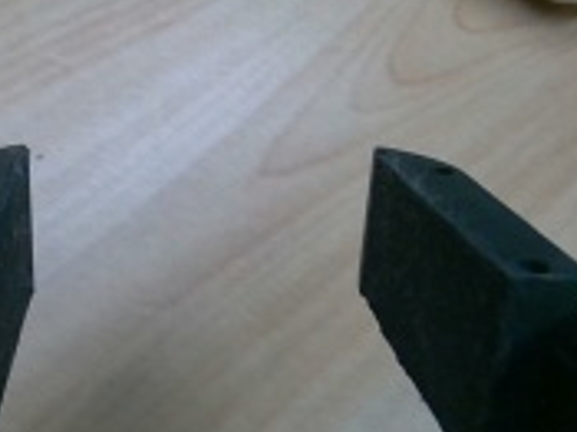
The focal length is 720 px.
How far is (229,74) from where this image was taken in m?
0.175

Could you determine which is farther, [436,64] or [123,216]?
[436,64]

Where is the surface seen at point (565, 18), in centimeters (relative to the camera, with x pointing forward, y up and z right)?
(21.6, 5.6, 7.5)

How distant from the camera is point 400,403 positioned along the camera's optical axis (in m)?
0.151

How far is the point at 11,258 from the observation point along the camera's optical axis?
0.279 feet

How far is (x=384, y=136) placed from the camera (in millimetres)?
178

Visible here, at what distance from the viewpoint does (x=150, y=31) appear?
0.175 m

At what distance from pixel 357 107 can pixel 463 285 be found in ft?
0.338

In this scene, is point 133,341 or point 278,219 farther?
point 278,219

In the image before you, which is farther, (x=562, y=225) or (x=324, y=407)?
(x=562, y=225)

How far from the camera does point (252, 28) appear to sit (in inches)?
7.24

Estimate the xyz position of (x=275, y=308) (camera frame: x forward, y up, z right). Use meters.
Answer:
(0.152, -0.019, -0.003)

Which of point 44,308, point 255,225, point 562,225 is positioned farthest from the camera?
point 562,225

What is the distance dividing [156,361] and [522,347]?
80 millimetres

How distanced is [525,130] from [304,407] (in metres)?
0.091

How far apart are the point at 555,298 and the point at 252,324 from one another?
0.265ft

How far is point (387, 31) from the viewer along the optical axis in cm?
19.5

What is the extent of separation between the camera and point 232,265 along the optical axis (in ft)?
0.501

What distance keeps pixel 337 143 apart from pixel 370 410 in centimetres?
6.1

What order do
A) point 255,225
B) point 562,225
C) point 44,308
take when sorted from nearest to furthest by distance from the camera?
point 44,308
point 255,225
point 562,225

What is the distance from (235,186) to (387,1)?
0.246ft

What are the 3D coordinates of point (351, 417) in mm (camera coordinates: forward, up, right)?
(147, -39, 11)

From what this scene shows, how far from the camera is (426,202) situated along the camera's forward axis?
90 mm
